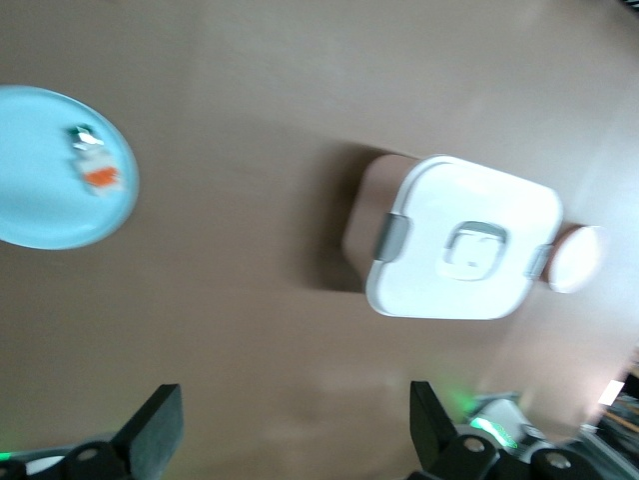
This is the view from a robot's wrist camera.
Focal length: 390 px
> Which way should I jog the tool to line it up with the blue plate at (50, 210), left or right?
left
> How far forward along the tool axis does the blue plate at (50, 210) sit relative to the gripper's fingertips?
0.306m
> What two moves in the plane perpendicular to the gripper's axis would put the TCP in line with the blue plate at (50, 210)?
left 0.319m, up 0.077m
